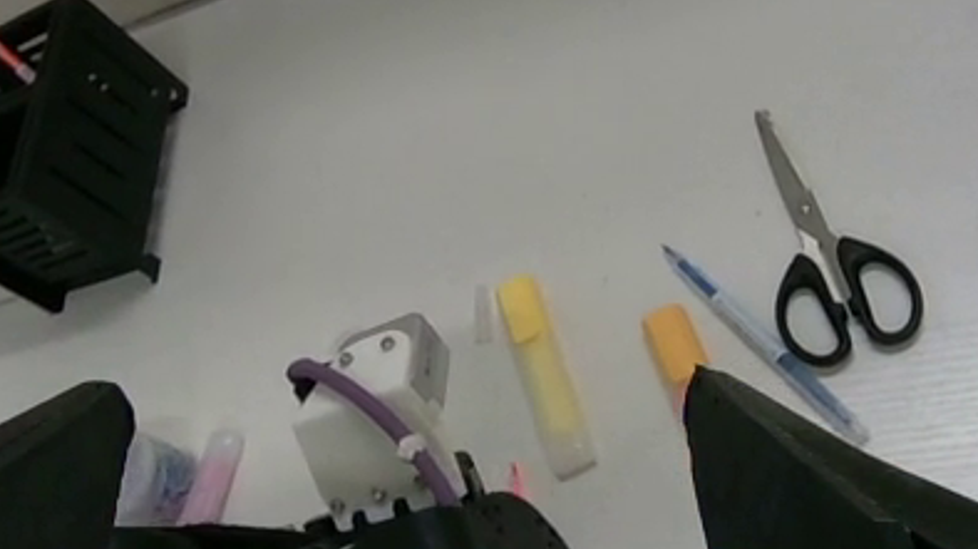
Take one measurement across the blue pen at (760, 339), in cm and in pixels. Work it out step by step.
Physical span ≈ 14.4 cm
Opposite edges: (663, 247), (866, 441)
Span in the image = √((866 - 663)² + (441 - 247)²) = 281 px
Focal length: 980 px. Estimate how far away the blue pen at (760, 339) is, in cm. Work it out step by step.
Distance = focal length × physical span / span in the image = 980 × 14.4 / 281 = 50.2 cm
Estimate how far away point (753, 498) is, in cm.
11.7
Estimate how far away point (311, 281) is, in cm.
65.0
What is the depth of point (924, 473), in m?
0.421
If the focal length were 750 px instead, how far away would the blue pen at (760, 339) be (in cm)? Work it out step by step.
Distance = focal length × physical span / span in the image = 750 × 14.4 / 281 = 38.4 cm
